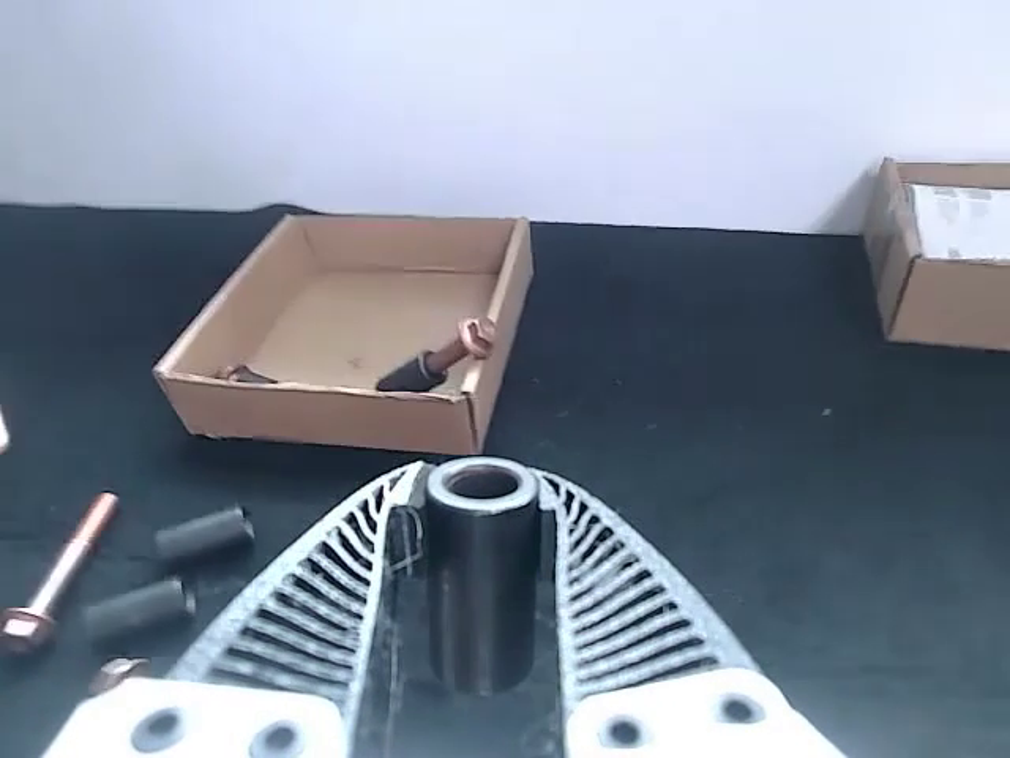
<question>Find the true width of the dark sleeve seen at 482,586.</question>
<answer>18 millimetres</answer>
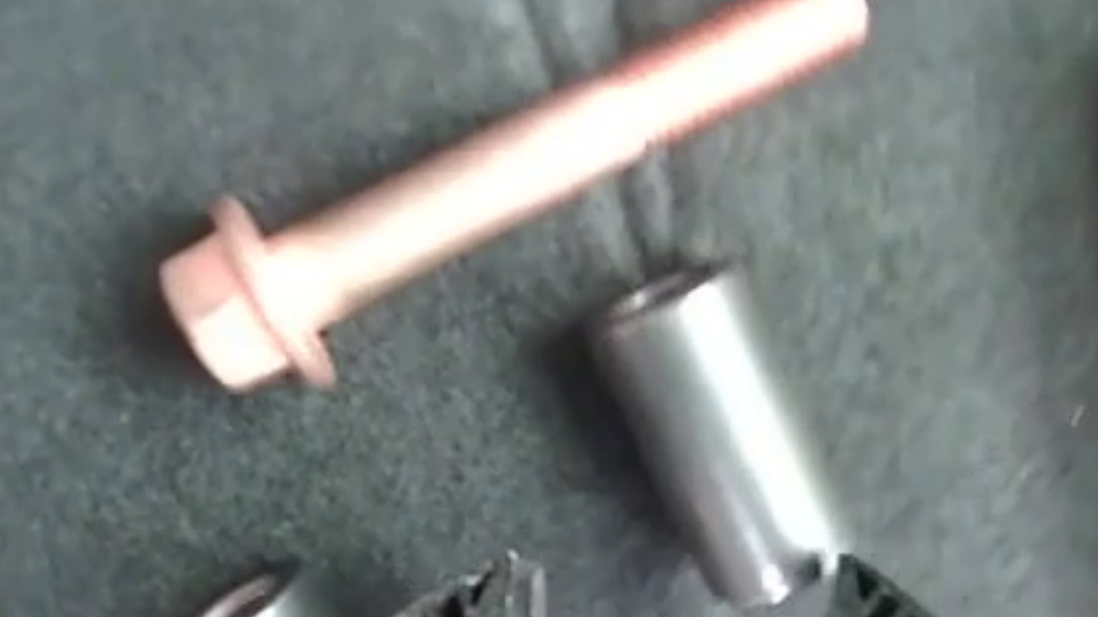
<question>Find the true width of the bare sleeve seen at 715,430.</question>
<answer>17 millimetres</answer>
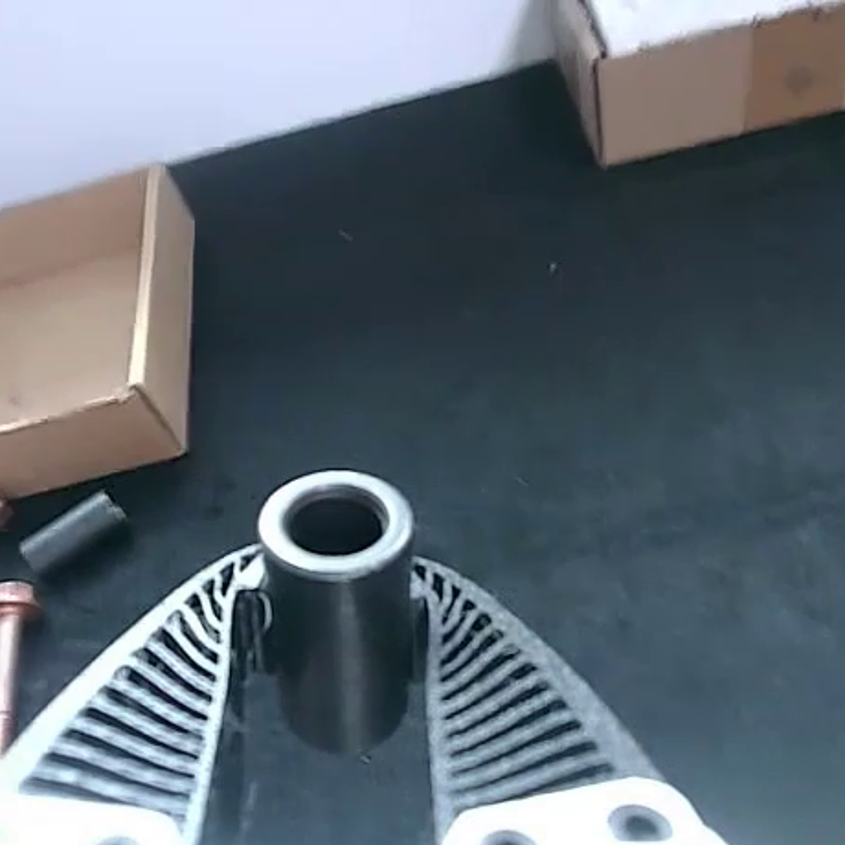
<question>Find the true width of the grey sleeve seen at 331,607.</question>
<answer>19 millimetres</answer>
